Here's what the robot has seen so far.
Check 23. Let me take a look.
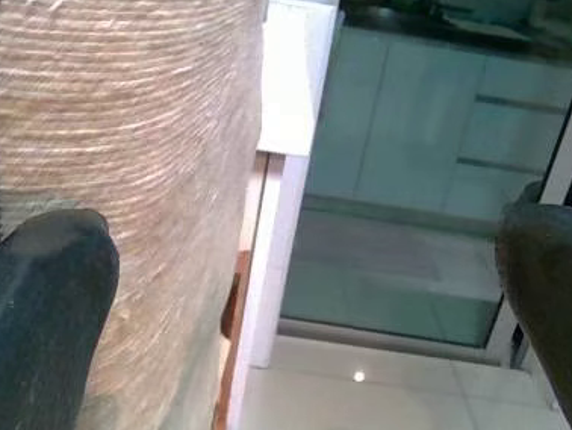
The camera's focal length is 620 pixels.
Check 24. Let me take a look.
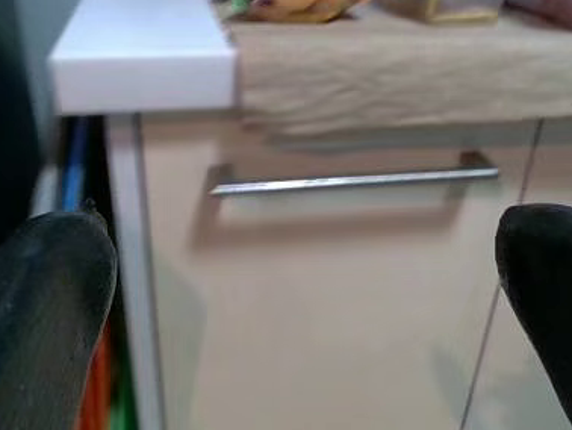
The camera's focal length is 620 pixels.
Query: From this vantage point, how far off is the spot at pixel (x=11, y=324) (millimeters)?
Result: 66 mm.
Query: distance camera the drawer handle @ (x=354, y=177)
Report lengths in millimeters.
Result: 427 mm.
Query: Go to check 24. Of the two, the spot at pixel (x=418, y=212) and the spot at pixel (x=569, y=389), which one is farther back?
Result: The spot at pixel (x=418, y=212).
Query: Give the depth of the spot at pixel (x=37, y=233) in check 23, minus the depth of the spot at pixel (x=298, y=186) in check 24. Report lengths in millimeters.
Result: -335 mm.
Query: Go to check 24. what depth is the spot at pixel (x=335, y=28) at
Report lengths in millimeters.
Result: 410 mm.
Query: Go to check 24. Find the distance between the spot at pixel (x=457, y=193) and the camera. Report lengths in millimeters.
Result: 447 mm.
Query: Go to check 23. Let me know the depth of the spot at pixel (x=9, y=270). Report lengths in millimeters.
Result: 72 mm.
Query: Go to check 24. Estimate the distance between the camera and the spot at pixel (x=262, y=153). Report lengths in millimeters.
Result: 394 mm.
